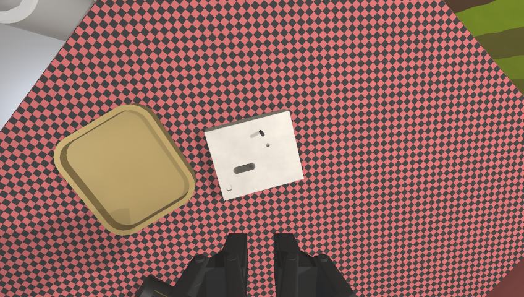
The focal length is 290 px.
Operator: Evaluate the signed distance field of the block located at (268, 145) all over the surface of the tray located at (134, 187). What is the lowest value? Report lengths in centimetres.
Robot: approximately 3.4 cm
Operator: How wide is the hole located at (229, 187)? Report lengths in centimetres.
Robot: approximately 0.9 cm
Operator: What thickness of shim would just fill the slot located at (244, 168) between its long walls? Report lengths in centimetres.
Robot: approximately 1.0 cm
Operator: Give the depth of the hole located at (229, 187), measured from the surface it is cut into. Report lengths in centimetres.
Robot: approximately 0.3 cm
